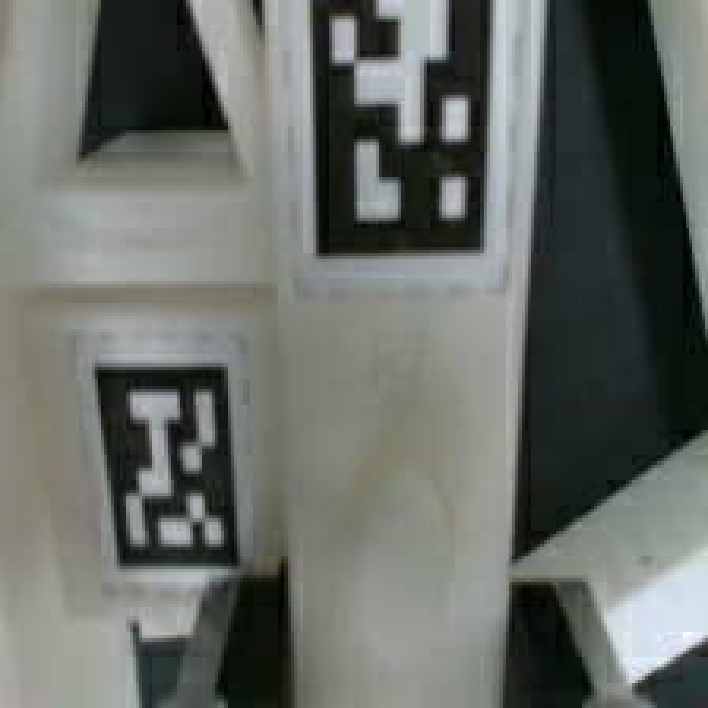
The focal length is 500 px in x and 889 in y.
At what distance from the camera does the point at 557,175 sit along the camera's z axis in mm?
163

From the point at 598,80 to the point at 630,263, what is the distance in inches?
1.45

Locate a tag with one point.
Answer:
(406, 128)

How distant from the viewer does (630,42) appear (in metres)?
0.154

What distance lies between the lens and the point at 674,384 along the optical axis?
17.7cm

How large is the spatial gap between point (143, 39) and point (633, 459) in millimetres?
188

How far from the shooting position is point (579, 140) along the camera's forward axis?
0.527 feet

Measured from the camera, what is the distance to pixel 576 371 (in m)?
0.177

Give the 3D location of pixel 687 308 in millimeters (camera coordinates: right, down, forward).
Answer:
(112, -8, 171)

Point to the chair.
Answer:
(396, 475)

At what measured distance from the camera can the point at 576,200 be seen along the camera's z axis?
0.540 feet

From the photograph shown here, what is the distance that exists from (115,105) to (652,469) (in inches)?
7.89

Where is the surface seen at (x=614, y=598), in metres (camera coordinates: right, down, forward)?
(0.083, 0.046, 0.162)

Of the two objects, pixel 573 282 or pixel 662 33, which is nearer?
pixel 662 33

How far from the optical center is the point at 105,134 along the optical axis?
166mm

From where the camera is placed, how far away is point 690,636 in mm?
162

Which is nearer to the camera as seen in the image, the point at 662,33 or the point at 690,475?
the point at 662,33

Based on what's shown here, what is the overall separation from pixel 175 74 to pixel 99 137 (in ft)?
0.097
